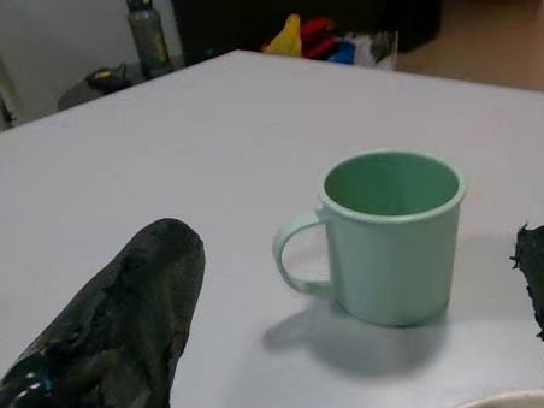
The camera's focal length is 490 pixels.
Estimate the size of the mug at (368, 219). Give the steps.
Real size ≈ 10.1 cm
Edge pixels: (354, 316), (379, 152)
Size in pixels = √((379 - 354)² + (316 - 152)²) = 166 px
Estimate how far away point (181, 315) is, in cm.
8.4
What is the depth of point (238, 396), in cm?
25.5
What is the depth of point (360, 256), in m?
0.264
